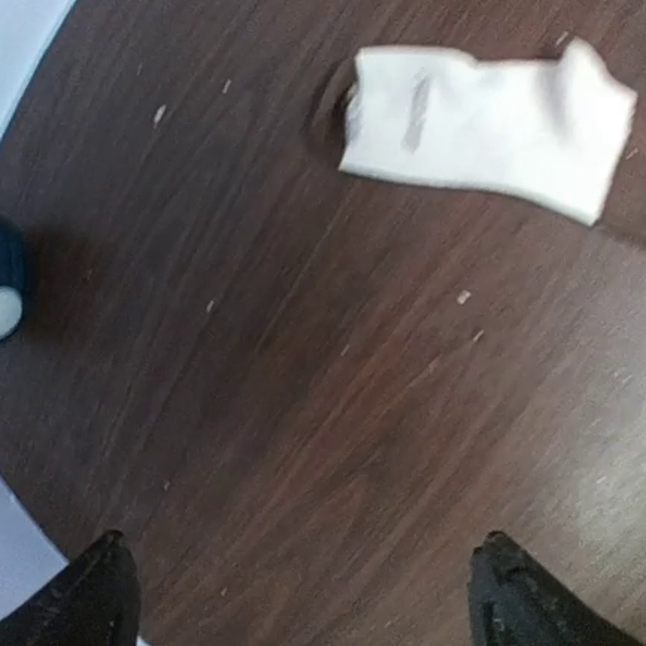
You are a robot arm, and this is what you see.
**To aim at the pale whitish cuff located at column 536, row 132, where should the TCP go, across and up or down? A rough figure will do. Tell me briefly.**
Move the gripper 12 centimeters right and 7 centimeters up.

